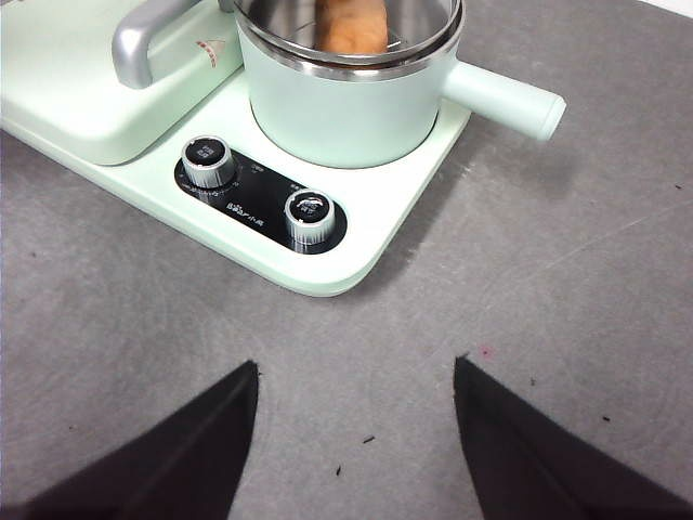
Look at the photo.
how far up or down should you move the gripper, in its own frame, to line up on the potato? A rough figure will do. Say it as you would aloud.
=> Ten centimetres up.
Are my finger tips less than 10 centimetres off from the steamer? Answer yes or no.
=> No.
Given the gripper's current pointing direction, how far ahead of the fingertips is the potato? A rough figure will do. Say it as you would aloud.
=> Twenty-six centimetres.
